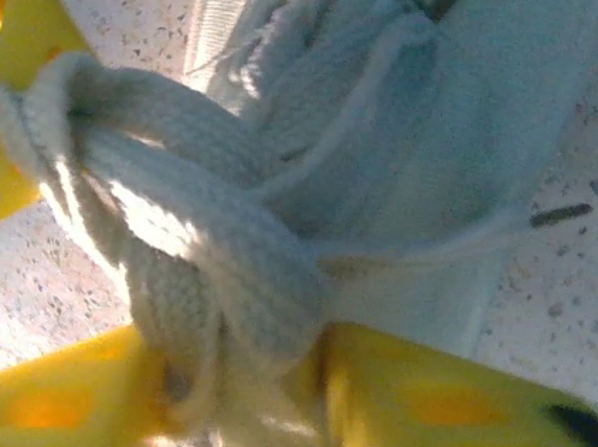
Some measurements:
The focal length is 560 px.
Query: Suppose the image is cut down the middle and the two halves trade places. Would the knot then sit in the right-hand half?
1: yes
2: no
Result: 1
Query: If you push the knot toward the centre of the photo, on which side of it are you, left or right?
1: right
2: left
Result: 2
